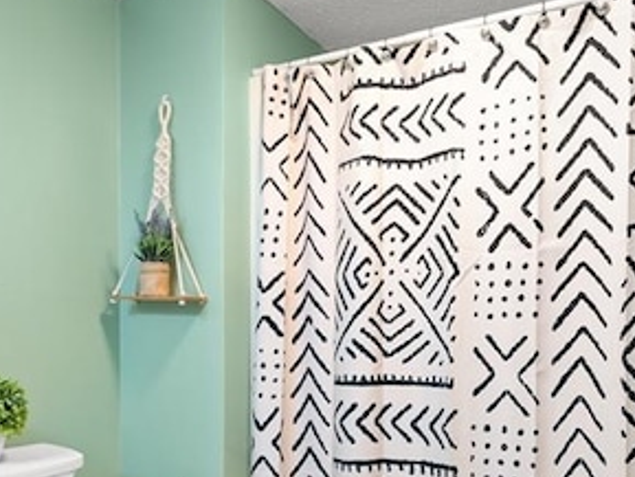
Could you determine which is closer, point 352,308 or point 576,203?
point 576,203

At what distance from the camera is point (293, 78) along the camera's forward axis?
2205 millimetres

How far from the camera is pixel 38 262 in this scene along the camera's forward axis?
79.4 inches

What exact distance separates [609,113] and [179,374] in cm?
146

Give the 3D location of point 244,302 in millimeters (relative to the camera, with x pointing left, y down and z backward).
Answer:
(236, 215, -2141)

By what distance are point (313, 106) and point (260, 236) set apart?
1.44 ft

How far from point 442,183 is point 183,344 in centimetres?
96

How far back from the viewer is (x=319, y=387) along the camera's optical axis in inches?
79.4

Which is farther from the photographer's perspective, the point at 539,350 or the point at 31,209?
the point at 31,209

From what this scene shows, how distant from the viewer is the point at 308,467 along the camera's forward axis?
2.00 metres

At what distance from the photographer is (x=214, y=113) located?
7.02ft

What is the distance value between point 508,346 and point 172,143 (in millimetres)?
1242

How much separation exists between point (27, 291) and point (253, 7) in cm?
117

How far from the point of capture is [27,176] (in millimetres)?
2020

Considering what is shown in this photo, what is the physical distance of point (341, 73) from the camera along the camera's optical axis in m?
2.14

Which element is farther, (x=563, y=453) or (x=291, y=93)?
(x=291, y=93)

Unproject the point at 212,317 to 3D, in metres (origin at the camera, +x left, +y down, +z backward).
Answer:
(0.33, 0.26, -2.06)

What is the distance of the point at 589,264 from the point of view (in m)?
1.63

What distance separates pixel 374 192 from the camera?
201 centimetres

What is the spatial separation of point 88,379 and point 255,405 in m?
0.55

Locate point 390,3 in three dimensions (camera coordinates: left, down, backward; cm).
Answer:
(-25, -80, -240)
